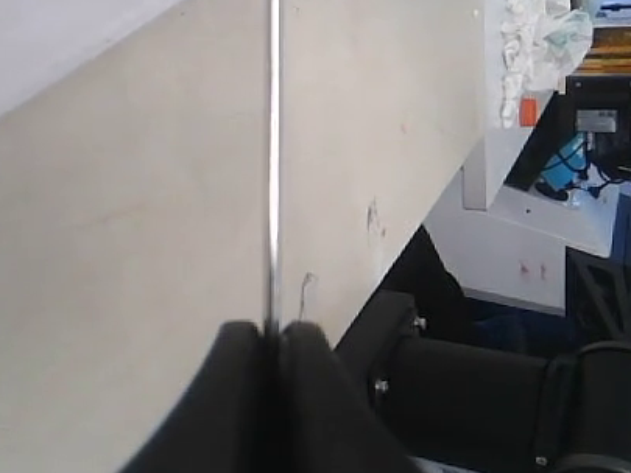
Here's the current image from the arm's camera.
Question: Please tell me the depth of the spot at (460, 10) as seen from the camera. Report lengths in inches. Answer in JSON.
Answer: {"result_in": 26.2}

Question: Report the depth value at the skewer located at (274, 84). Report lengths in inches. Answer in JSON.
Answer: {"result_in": 14.2}

